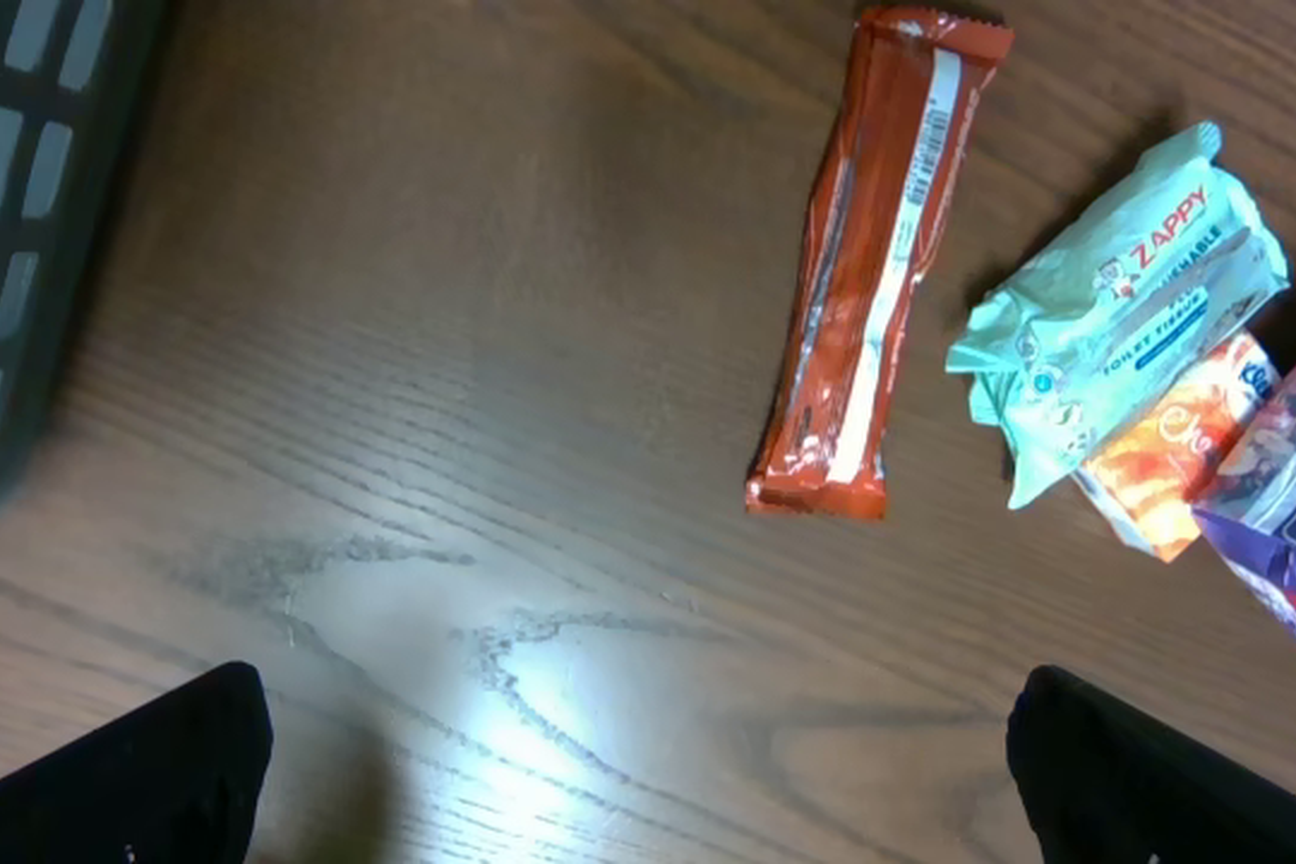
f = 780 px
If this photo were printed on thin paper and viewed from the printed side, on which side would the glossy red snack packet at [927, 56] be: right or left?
right
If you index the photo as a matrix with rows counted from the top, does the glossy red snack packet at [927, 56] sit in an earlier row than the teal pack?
yes
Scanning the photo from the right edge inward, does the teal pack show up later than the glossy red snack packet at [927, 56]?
no
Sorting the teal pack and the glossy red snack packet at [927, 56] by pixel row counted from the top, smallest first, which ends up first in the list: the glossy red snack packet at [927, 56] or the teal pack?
the glossy red snack packet
